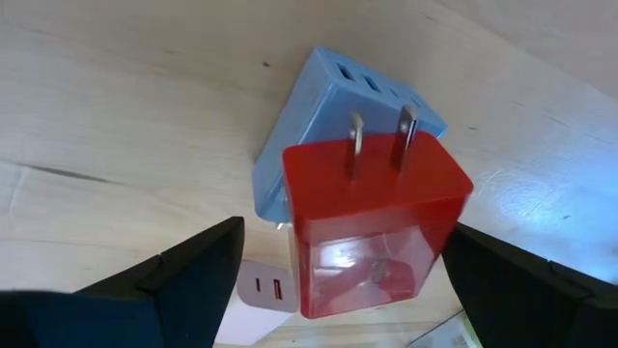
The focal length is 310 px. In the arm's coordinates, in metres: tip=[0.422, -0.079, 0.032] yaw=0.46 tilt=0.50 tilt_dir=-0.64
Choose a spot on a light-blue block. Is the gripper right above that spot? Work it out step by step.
Light-blue block: pixel (340, 88)
Spot straight below the gripper: (340, 231)
Error right in the image ≈ 0.001 m
Error up in the image ≈ 0.049 m
Image right, in the arm's axes = (cos(yaw), sin(yaw)) = (cos(0.46), sin(0.46)) = (0.896, 0.444)
Image up, in the arm's axes = (-sin(yaw), cos(yaw)) = (-0.444, 0.896)
Move = error right × image right + error up × image up = 0.001 × (0.896, 0.444) + 0.049 × (-0.444, 0.896) = (-0.021, 0.044) m
New position = tip + move = (0.422, -0.079) + (-0.021, 0.044) = (0.401, -0.035) m
Distance to move = √((-0.021)² + 0.044²) = 0.049 m
Lined up (within 0.02 m)? 0.049 ≥ 0.02, so no
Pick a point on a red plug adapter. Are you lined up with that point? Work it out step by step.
Red plug adapter: pixel (379, 188)
Spot straight below the gripper: (340, 231)
Error right in the image ≈ 0.004 m
Error up in the image ≈ 0.034 m
Image right, in the arm's axes = (cos(yaw), sin(yaw)) = (cos(0.46), sin(0.46)) = (0.896, 0.444)
Image up, in the arm's axes = (-sin(yaw), cos(yaw)) = (-0.444, 0.896)
Move = error right × image right + error up × image up = 0.004 × (0.896, 0.444) + 0.034 × (-0.444, 0.896) = (-0.012, 0.032) m
New position = tip + move = (0.422, -0.079) + (-0.012, 0.032) = (0.410, -0.047) m
Distance to move = √((-0.012)² + 0.032²) = 0.034 m
Lined up (within 0.02 m)? 0.034 ≥ 0.02, so no
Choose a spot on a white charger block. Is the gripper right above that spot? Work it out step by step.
White charger block: pixel (263, 304)
Spot straight below the gripper: (340, 231)
Error right in the image ≈ -0.034 m
Error up in the image ≈ -0.077 m
Image right, in the arm's axes = (cos(yaw), sin(yaw)) = (cos(0.46), sin(0.46)) = (0.896, 0.444)
Image up, in the arm's axes = (-sin(yaw), cos(yaw)) = (-0.444, 0.896)
Move = error right × image right + error up × image up = -0.034 × (0.896, 0.444) + (-0.077) × (-0.444, 0.896) = (0.004, -0.084) m
New position = tip + move = (0.422, -0.079) + (0.004, -0.084) = (0.426, -0.163) m
Distance to move = √(0.004² + (-0.084)²) = 0.084 m
Lined up (within 0.02 m)? 0.084 ≥ 0.02, so no
